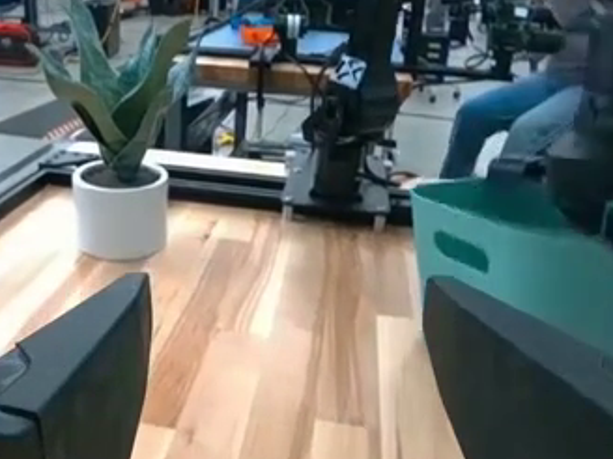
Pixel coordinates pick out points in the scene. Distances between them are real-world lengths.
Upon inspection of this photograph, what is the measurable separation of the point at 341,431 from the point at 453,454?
73mm

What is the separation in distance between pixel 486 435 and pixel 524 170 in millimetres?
478

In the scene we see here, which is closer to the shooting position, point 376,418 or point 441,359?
point 441,359

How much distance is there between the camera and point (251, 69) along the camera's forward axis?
1.691m

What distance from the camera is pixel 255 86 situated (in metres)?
1.713

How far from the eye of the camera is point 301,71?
5.375 feet

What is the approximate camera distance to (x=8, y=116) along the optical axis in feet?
12.450

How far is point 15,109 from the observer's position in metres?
3.940

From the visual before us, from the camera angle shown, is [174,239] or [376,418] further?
[174,239]

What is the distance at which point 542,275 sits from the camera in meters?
0.395

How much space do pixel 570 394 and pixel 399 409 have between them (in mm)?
387

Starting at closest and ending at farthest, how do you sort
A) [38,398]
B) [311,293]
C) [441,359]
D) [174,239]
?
[38,398], [441,359], [311,293], [174,239]

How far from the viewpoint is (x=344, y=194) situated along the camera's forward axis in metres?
0.730

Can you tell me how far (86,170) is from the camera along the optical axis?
1.977 feet

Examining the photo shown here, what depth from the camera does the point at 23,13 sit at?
492.8cm

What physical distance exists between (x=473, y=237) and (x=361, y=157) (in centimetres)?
30.7

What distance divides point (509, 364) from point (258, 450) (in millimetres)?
338

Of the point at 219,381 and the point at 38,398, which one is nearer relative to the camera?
the point at 38,398

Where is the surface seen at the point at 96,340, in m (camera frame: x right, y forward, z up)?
(-0.027, 0.076, -0.014)

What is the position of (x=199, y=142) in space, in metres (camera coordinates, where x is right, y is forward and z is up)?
(-0.404, 2.223, 0.325)

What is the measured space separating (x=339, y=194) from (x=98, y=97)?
31.3 cm

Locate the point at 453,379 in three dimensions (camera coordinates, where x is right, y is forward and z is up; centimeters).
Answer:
(2.3, 9.8, -2.3)

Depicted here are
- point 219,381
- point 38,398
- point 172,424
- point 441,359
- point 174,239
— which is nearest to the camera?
point 38,398
